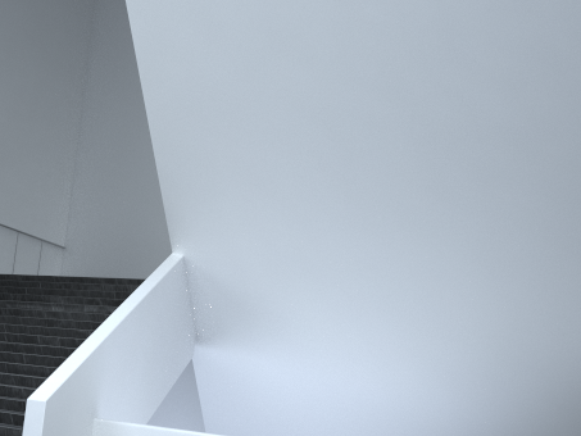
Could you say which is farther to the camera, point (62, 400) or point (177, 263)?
point (177, 263)

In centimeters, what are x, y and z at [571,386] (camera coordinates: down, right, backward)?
(209, 345, -1442)

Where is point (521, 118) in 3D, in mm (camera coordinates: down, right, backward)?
(-1013, 2353, -12067)

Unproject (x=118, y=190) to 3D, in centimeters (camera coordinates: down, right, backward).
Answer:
(-64, -395, -2594)

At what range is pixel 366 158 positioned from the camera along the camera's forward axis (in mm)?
13883

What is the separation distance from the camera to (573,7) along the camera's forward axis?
10832 mm

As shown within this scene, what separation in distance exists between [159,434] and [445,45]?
17.9 ft

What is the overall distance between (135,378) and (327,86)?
506 cm

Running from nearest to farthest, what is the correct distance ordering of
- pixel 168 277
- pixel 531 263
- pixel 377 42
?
pixel 377 42, pixel 531 263, pixel 168 277

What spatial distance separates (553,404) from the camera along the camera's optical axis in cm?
1487

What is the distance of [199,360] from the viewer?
2006 centimetres

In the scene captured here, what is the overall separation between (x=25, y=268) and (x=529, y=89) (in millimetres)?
15531

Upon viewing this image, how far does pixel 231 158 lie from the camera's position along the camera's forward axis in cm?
1550

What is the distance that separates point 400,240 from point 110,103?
13639mm

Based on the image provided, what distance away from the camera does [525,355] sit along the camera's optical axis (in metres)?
14.6

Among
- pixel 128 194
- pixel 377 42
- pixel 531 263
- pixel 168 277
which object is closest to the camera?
pixel 377 42

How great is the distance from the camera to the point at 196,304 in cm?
1877

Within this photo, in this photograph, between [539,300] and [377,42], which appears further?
[539,300]

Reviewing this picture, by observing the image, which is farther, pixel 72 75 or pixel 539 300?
pixel 72 75

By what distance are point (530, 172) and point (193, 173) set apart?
548cm

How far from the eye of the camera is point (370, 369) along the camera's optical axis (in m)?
16.9

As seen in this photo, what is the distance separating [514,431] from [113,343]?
5623mm

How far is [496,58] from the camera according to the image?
11.7m
